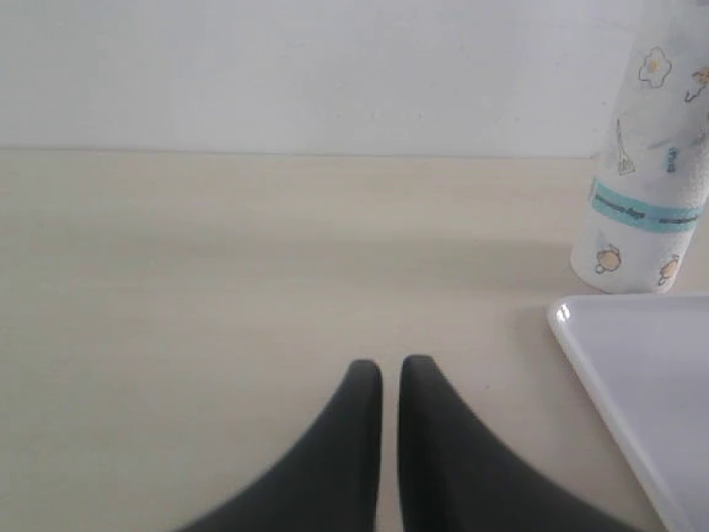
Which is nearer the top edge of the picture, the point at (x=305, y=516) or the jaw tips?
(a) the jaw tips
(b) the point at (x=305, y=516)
a
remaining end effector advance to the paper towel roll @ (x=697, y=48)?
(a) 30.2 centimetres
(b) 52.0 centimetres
a
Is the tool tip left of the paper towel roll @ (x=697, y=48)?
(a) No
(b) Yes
b
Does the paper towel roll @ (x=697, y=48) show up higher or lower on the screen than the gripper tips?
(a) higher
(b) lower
a
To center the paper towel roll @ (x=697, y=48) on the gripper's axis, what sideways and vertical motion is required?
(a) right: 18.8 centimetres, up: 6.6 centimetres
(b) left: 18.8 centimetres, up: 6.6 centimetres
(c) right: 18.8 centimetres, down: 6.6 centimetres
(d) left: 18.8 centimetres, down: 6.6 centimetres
a
